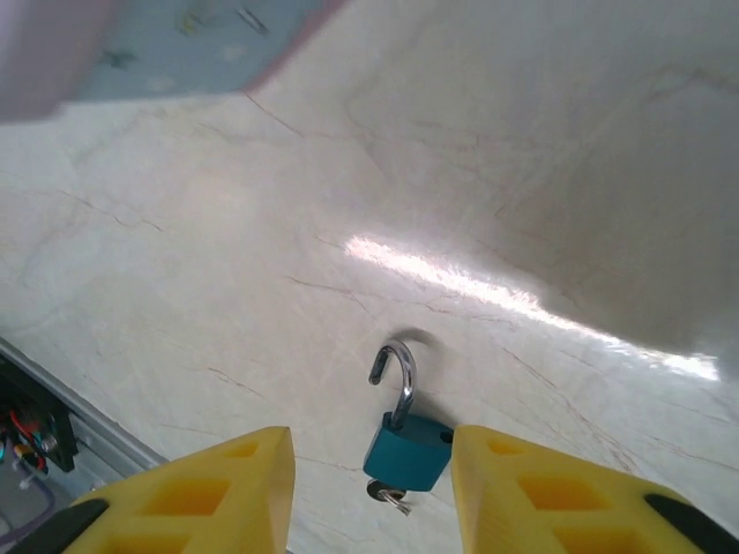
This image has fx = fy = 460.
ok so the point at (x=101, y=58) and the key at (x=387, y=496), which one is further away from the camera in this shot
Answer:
The key at (x=387, y=496).
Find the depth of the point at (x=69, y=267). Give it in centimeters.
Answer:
~24.3 centimeters.
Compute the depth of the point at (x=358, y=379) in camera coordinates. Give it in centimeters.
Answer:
~15.9 centimeters.
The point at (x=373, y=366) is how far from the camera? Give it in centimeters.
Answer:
~15.3 centimeters.
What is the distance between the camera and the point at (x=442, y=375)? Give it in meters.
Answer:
~0.139 meters.
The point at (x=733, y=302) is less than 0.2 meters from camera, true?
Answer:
Yes.
